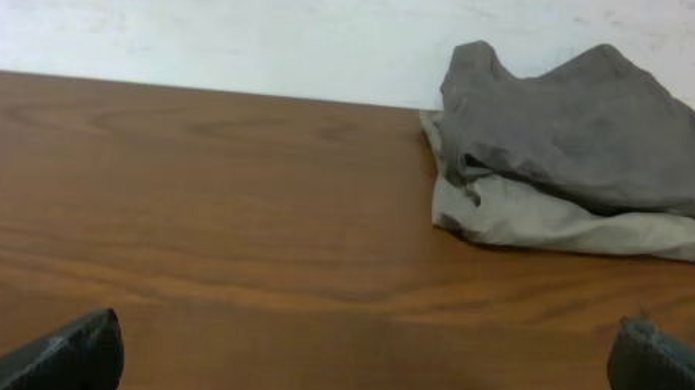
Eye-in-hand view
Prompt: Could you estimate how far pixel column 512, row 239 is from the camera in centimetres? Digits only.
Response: 36.6

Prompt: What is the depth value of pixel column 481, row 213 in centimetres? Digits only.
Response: 35.8

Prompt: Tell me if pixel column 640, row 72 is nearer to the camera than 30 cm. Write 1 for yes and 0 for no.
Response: 0

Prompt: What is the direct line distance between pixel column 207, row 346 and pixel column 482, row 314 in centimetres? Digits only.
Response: 17.6

